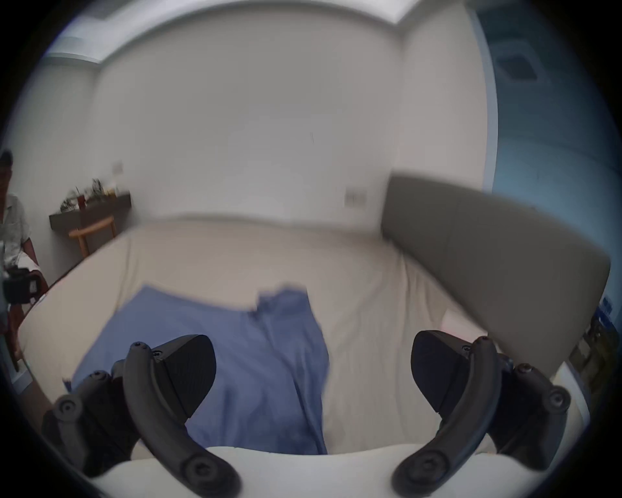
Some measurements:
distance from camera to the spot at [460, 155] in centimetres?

68.6cm

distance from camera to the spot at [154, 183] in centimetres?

112.9cm

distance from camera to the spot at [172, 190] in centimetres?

118.6cm

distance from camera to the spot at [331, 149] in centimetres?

122.2cm

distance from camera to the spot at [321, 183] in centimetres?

132.4cm

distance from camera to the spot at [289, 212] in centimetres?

138.8cm

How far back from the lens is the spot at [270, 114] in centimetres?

106.7cm

